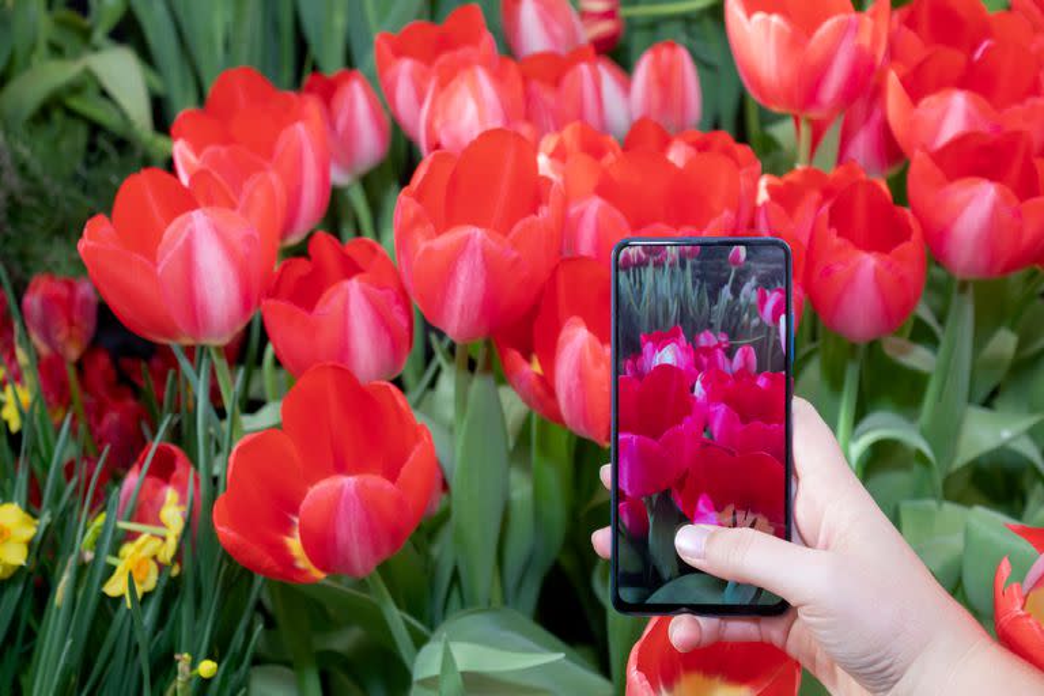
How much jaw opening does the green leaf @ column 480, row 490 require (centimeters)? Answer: roughly 2.5 cm
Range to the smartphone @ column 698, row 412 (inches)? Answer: roughly 30.0 in
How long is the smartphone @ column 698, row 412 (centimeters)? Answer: roughly 15.4 cm
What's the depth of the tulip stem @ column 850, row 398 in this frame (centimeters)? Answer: roughly 90.6 cm
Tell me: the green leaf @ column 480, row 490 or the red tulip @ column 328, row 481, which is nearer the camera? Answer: the red tulip
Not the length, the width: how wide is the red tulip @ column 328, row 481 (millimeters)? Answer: roughly 93 mm
